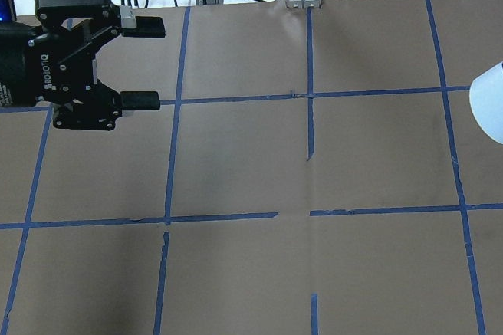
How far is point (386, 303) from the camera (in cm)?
81.4
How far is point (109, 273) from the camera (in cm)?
86.3
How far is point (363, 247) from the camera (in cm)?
85.4
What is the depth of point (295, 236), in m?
0.868
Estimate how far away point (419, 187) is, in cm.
89.5
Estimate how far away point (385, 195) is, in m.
0.890
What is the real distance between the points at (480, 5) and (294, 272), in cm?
64.9
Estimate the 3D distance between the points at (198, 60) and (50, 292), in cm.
50.3
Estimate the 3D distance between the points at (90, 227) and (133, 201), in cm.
8.1
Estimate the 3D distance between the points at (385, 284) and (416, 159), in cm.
22.8
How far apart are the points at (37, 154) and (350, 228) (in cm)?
57.6
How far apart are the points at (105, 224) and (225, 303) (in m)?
0.254
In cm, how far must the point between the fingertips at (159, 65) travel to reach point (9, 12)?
14.7
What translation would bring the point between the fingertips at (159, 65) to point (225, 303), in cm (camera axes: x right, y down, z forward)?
2.1, 28.0, 30.4
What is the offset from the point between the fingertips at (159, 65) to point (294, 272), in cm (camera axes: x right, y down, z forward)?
12.9, 23.3, 31.7
